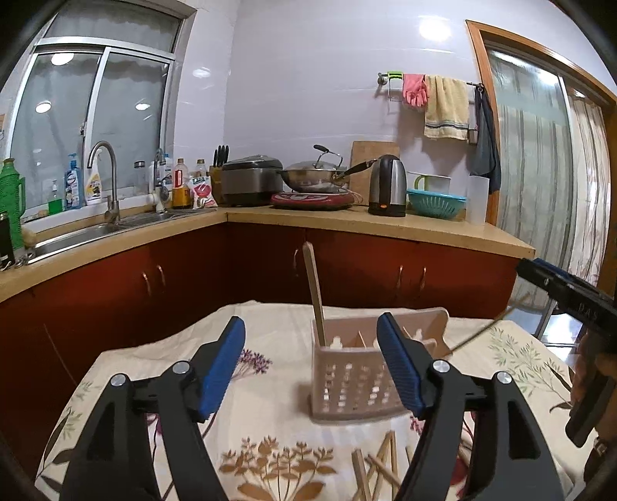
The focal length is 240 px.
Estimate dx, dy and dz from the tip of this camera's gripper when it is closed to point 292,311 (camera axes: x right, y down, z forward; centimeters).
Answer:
(-4.2, 9.6, 45.5)

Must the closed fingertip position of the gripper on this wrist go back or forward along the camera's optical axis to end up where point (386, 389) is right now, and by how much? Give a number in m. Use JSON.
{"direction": "forward", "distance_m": 0.116}

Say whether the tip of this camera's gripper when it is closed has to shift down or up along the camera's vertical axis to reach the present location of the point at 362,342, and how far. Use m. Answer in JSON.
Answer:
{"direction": "down", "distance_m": 0.066}

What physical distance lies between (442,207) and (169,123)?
1.562m

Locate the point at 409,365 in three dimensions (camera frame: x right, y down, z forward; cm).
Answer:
(3.9, 4.1, 8.0)

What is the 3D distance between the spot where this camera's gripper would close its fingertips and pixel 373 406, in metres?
0.219

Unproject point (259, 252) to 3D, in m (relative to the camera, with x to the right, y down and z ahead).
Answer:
(-0.195, -0.027, 0.898)

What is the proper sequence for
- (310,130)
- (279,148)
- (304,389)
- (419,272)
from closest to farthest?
(304,389), (419,272), (310,130), (279,148)

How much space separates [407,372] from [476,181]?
3.437ft

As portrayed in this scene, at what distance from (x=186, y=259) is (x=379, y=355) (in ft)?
2.438

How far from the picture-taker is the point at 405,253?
2.200ft

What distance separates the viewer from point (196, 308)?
80.6 centimetres

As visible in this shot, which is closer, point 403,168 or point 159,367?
point 159,367

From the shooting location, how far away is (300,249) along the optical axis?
0.816 metres

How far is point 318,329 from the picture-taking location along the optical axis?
0.209 meters

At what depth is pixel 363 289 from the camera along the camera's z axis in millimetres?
761

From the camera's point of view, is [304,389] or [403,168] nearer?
[304,389]

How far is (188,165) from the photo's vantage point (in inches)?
43.28

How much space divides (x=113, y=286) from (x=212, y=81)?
1521 mm

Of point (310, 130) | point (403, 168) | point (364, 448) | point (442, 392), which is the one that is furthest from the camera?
point (310, 130)

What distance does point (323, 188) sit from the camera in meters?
0.952

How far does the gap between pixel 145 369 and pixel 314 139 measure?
131.6cm

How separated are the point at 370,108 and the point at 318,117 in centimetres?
30.5

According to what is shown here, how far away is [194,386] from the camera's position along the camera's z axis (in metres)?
0.069

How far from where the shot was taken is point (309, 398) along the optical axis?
31.2 cm

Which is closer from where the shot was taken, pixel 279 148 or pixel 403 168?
pixel 403 168

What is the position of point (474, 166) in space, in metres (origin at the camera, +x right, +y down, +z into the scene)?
(0.779, -0.440, 0.855)
